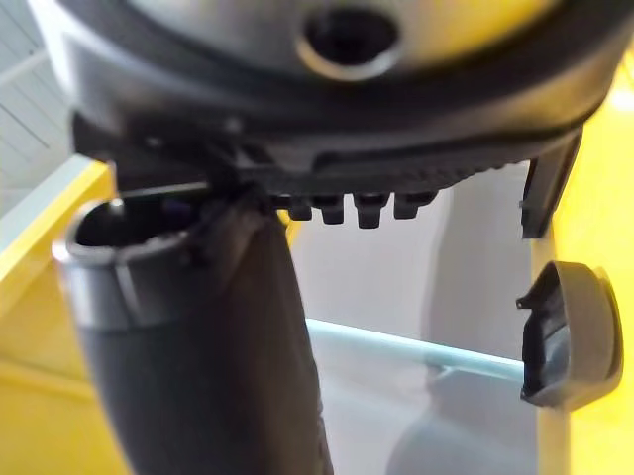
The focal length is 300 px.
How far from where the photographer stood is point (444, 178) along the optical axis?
0.193 ft

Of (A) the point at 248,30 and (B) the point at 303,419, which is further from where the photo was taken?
(B) the point at 303,419

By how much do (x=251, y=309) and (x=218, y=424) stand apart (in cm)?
2.0

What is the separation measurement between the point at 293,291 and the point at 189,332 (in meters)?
0.023

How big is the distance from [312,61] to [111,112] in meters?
0.031

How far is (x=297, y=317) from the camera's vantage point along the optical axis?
6.3cm

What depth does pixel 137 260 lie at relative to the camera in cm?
3.9

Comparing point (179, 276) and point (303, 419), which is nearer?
point (179, 276)

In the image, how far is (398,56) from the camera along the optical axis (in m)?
0.041

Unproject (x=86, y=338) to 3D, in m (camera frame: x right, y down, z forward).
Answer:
(-0.034, 0.014, 0.043)

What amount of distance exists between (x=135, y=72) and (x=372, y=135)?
0.114 ft

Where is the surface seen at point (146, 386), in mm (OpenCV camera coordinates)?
(-26, 22, 45)

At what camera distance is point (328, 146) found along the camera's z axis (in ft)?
0.153

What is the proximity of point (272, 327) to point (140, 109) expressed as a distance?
0.041 meters

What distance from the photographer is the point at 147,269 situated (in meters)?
0.040

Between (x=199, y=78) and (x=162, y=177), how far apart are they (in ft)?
0.059

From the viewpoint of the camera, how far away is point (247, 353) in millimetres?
51

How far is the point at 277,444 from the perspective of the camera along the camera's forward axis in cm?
6.2

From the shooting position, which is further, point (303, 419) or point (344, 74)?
point (303, 419)

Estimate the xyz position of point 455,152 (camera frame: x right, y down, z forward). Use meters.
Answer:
(0.022, -0.015, 0.049)

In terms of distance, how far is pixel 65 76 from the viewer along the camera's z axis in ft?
0.145
